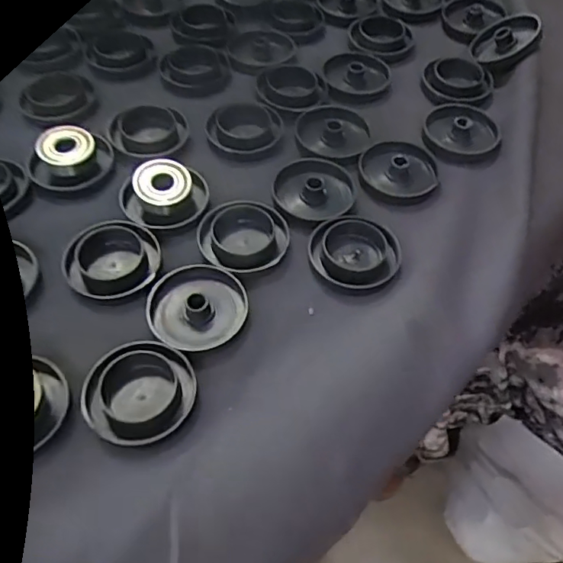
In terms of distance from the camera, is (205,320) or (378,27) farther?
(378,27)

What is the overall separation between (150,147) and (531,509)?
516 millimetres

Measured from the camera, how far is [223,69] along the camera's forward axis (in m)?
0.266

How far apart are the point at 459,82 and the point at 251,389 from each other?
0.598 ft

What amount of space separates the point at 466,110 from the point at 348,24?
0.088 metres

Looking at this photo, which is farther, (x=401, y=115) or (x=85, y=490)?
(x=401, y=115)

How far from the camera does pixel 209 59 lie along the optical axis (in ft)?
0.881

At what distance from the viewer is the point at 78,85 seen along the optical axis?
0.253m

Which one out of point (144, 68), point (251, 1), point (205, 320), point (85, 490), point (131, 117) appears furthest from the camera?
point (251, 1)

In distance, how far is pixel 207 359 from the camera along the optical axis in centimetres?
18.0

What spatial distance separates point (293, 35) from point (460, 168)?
11.8 centimetres

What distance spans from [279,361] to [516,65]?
189 mm

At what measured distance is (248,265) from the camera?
194 millimetres

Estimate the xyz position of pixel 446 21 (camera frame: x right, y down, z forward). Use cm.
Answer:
(8.9, -13.9, 29.4)

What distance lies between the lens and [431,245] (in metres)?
0.212

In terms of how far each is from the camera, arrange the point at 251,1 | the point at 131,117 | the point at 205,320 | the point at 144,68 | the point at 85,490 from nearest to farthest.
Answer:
the point at 85,490
the point at 205,320
the point at 131,117
the point at 144,68
the point at 251,1

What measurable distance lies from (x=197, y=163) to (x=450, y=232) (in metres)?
0.108

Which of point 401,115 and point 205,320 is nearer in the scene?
point 205,320

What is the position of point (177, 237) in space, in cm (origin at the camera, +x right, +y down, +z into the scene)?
(-3.9, -1.7, 20.7)

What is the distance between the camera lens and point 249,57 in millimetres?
272

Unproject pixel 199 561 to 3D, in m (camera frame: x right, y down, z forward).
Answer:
(-0.022, 0.075, 0.147)

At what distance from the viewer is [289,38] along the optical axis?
0.279 meters

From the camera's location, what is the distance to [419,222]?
21.7 cm
